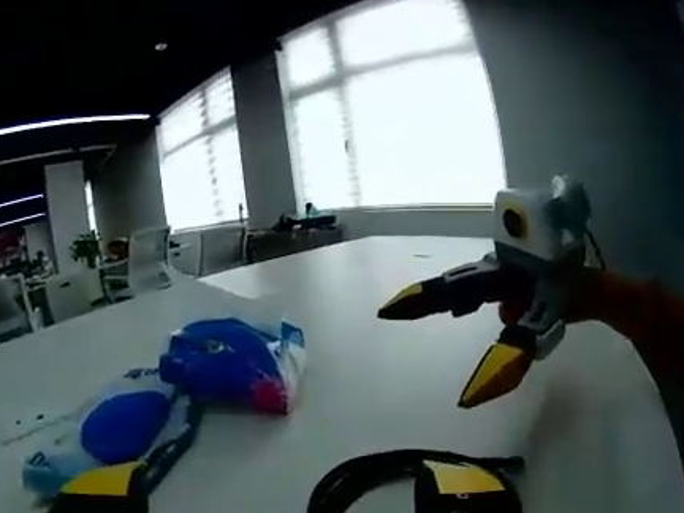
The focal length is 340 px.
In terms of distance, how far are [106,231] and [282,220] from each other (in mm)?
4143

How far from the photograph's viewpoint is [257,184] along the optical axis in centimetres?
309.8

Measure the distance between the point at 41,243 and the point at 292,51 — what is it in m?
4.802

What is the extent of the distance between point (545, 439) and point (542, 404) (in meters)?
0.052

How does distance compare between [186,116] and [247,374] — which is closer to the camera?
[247,374]

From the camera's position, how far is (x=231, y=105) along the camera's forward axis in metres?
3.211

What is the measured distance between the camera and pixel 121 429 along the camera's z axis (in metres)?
0.213

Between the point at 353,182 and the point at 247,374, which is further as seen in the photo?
the point at 353,182

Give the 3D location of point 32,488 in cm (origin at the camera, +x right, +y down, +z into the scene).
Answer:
(-23.3, 16.9, 12.1)

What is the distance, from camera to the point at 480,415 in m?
0.250

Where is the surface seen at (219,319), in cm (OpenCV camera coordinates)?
(-12.2, 6.1, 31.2)

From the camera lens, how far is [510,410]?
250mm

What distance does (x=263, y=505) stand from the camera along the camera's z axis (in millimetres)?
164

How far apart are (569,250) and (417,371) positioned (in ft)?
0.677

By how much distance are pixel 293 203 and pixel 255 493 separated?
2.803 m

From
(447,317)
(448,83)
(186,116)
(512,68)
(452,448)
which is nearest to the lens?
(452,448)

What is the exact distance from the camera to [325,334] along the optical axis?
1.551 feet

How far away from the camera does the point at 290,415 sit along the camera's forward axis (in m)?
0.273

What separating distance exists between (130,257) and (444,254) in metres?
2.217

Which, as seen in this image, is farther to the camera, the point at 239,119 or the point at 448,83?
the point at 239,119

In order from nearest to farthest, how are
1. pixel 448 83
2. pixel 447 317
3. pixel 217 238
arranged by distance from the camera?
pixel 447 317 < pixel 448 83 < pixel 217 238

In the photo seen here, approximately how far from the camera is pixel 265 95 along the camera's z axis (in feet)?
9.414

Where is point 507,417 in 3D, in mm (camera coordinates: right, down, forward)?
(151, 130, 241)
